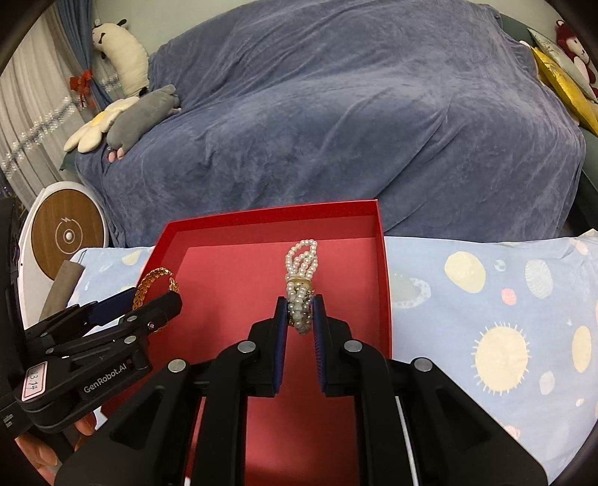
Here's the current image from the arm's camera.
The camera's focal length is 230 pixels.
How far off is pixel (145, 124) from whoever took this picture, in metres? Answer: 0.786 m
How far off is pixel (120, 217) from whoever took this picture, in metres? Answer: 0.898 m
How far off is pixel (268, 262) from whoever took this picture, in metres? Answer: 0.237 m
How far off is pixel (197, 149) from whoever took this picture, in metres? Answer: 0.636 m
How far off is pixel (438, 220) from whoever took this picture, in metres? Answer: 0.581 m
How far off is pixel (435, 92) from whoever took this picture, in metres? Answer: 0.471 m
